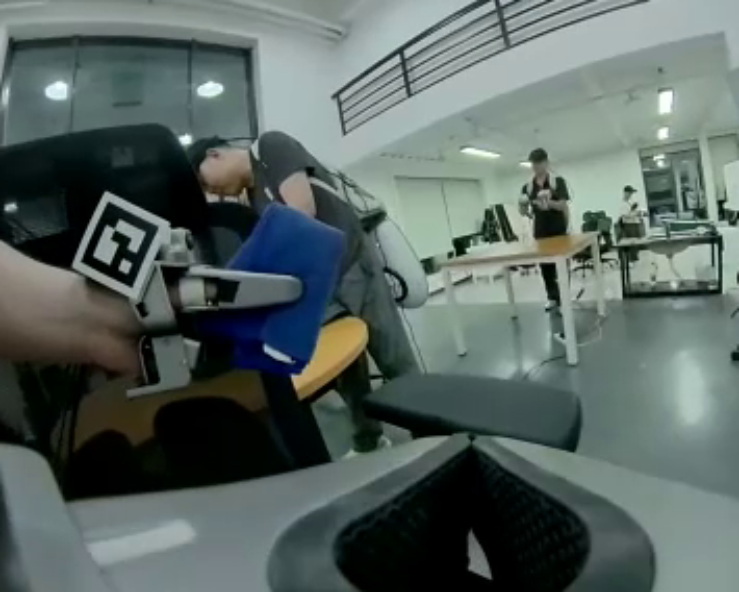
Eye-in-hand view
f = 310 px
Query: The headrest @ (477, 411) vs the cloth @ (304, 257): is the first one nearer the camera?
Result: Yes
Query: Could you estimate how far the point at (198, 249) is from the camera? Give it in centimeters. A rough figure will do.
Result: 47 centimeters
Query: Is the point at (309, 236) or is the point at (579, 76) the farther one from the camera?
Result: The point at (579, 76)
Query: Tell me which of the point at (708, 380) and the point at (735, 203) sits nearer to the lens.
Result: The point at (708, 380)
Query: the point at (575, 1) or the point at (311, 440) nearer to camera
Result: The point at (311, 440)
